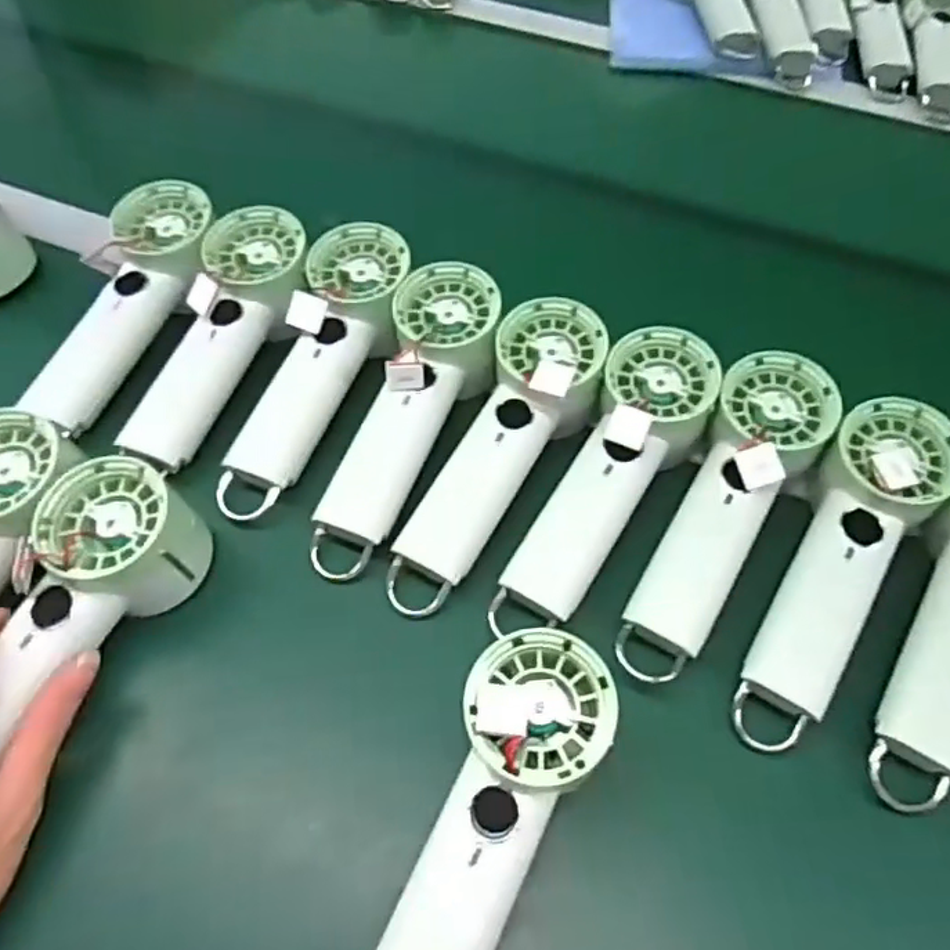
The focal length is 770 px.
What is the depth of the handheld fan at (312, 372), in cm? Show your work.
Edge pixels: (375, 223), (250, 525)
True size ≈ 19.8 cm
Apparent size = √((375 - 250)² + (525 - 223)²) = 327 px
Distance from the camera = focal length · true size / apparent size = 770 · 19.8 / 327 = 46.6 cm
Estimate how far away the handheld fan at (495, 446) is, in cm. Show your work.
Edge pixels: (578, 301), (422, 620)
True size ≈ 20.1 cm
Apparent size = √((578 - 422)² + (620 - 301)²) = 355 px
Distance from the camera = focal length · true size / apparent size = 770 · 20.1 / 355 = 43.6 cm
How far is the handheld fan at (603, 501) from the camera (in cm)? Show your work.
Edge pixels: (687, 333), (543, 625)
True size ≈ 18.1 cm
Apparent size = √((687 - 543)² + (625 - 333)²) = 326 px
Distance from the camera = focal length · true size / apparent size = 770 · 18.1 / 326 = 42.8 cm
